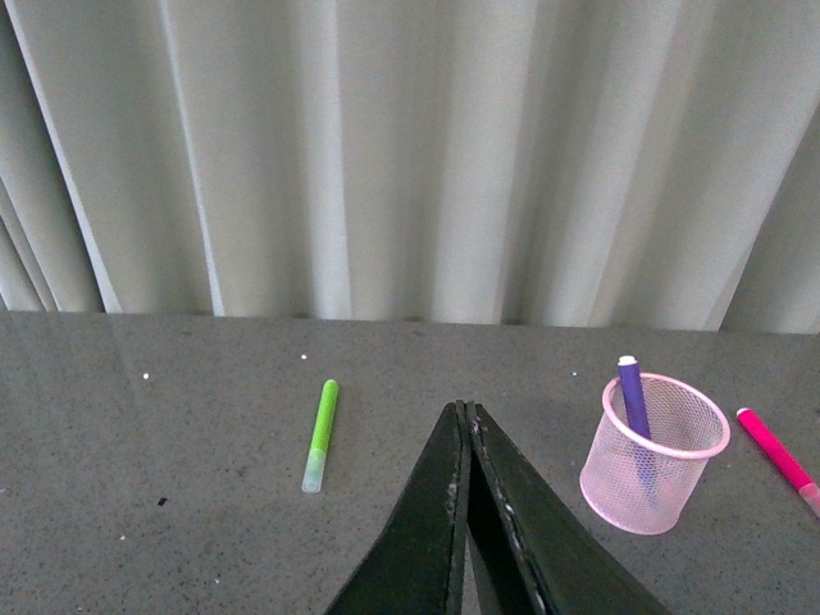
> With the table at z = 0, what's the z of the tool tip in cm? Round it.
27 cm
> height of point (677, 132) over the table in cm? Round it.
25 cm
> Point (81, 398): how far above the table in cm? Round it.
0 cm
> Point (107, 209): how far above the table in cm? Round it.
14 cm
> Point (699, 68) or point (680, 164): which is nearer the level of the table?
Point (680, 164)
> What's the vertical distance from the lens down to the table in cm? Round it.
34 cm
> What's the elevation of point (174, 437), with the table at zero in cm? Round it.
0 cm
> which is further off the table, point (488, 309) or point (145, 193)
Point (145, 193)
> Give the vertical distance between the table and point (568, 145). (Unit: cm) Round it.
23 cm
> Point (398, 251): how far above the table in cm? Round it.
9 cm
